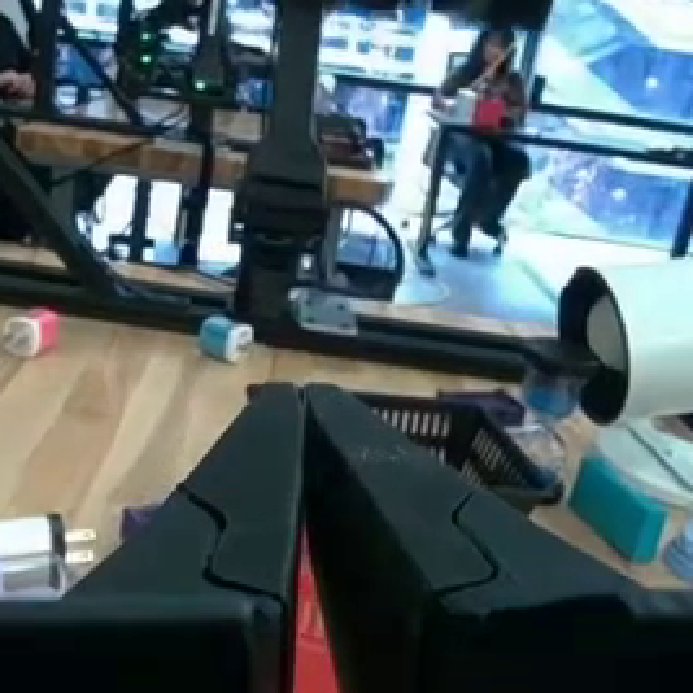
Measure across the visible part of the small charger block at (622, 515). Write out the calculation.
True size ≈ 6.0 cm
Endpoints: (577, 478), (657, 543)
Size in pixels = √((657 − 577)² + (543 − 478)²) = 103 px
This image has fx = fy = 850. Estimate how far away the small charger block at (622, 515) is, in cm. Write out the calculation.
Depth = focal length × true size / size in pixels = 850 × 6.0 / 103 = 49.5 cm
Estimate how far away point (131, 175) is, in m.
1.731
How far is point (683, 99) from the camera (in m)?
3.912
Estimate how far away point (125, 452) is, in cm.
53.1
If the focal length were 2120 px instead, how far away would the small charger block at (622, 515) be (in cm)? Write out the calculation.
Depth = focal length × true size / size in pixels = 2120 × 6.0 / 103 = 123.5 cm
